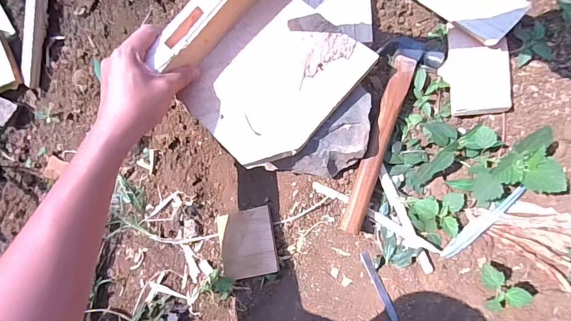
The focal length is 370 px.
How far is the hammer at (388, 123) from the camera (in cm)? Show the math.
Edge pixels: (424, 41), (340, 227)
Physical size across the view ≈ 27.6 cm
Size in the image = √((424 − 340)² + (227 − 41)²) = 204 px
Depth = focal length × physical size / size in the image = 370 × 27.6 / 204 = 50.1 cm
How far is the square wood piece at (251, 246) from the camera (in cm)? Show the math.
Edge pixels: (240, 210), (252, 277)
Physical size across the view ≈ 9.9 cm
Size in the image = √((252 − 240)² + (277 − 210)²) = 68 px
Depth = focal length × physical size / size in the image = 370 × 9.9 / 68 = 53.9 cm
